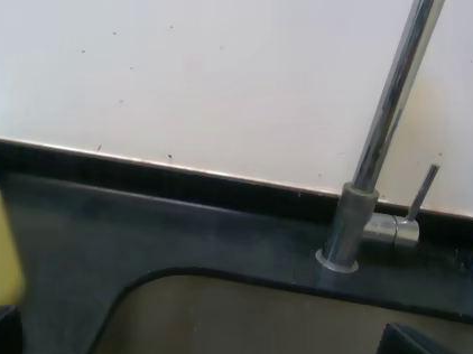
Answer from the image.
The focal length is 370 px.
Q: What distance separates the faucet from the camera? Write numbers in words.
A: thirty-nine centimetres
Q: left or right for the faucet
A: right
